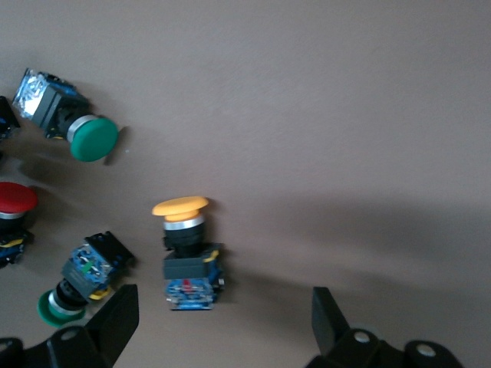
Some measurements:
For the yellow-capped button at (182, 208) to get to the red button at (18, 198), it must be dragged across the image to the left.
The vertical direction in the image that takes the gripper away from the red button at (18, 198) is down.
